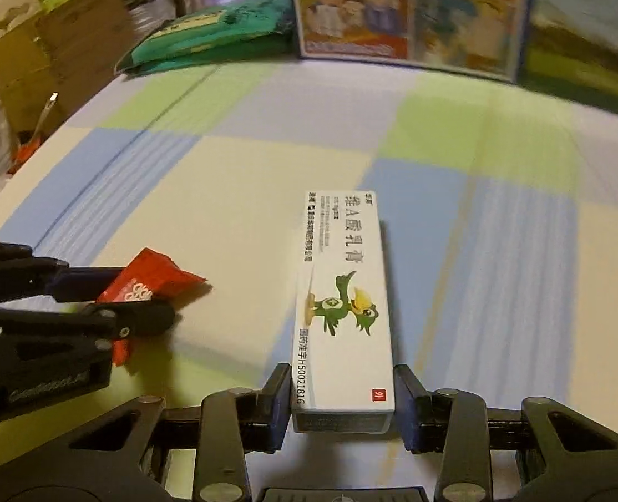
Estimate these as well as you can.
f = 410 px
The long white cardboard ointment box near (343, 300) is at a depth of 5.7 inches.
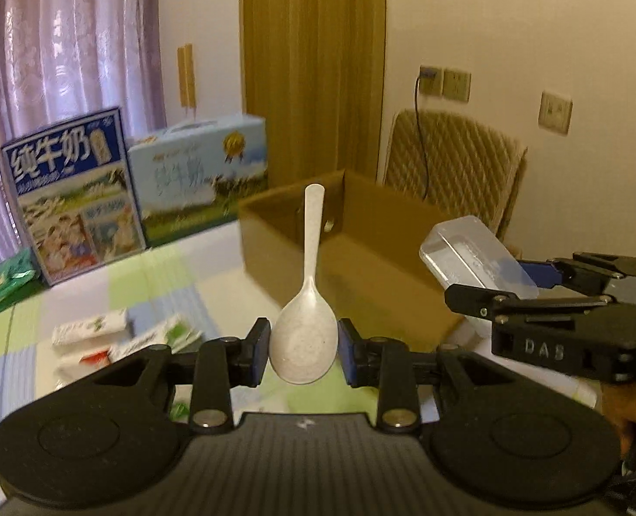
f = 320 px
The white spoon near (305, 342) is at a depth of 5.9 inches.
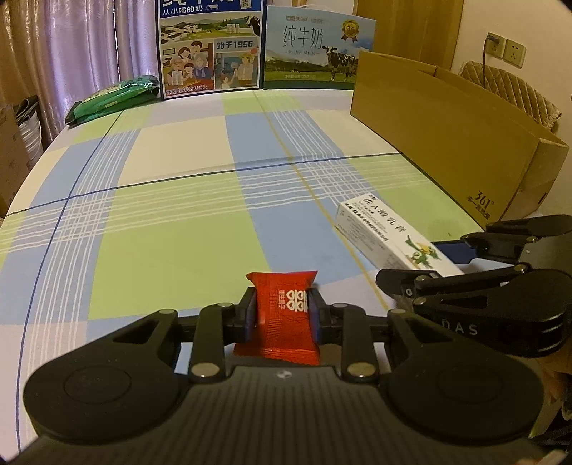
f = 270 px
Pixel (101, 273) is at a depth of 6.9 inches.
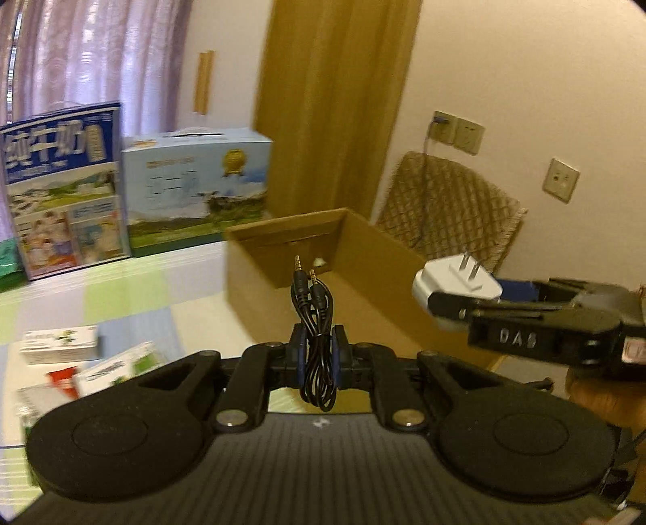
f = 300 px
Pixel (74, 287) is at a depth of 14.3 inches.
